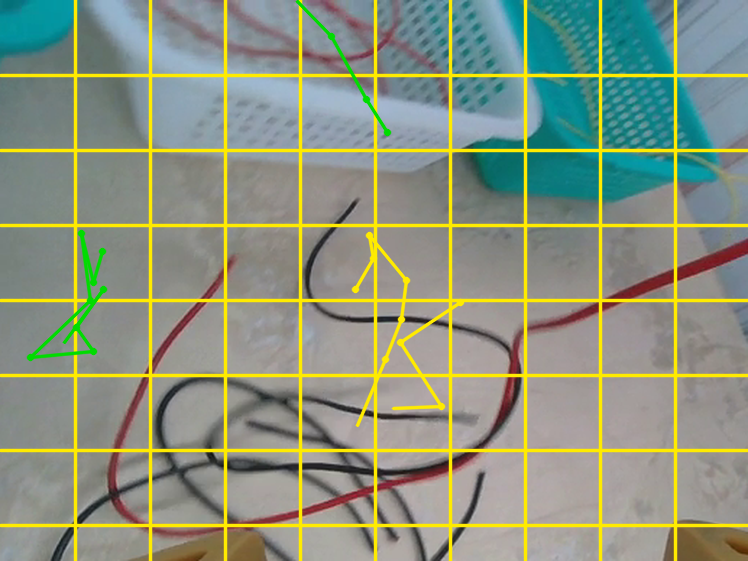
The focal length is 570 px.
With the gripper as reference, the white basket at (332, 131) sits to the left.
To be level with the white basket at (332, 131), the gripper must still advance 11 inches.
